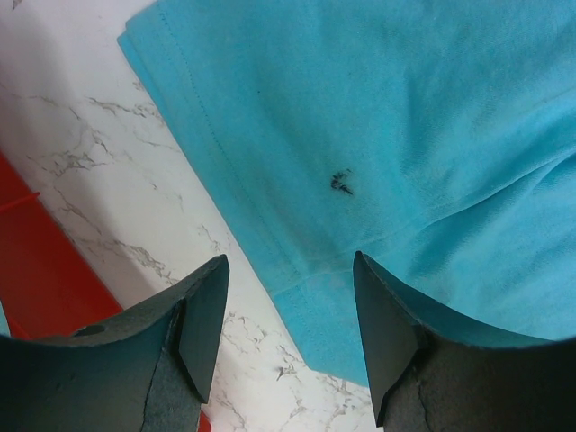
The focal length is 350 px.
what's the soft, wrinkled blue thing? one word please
cloth
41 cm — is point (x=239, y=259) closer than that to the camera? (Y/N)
Y
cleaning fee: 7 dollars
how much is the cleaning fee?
the cleaning fee is 7 dollars.
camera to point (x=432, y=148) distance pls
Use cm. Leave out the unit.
15.7
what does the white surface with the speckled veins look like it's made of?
it looks like marble or a marble-patterned material.
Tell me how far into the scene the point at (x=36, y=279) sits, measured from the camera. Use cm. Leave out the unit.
18.3
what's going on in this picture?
a dark two-fingered gripper is held over a blue cloth with a dark mark on it, lying on a white marbled surface next to something red.
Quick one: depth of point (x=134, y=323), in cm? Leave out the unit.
7.8
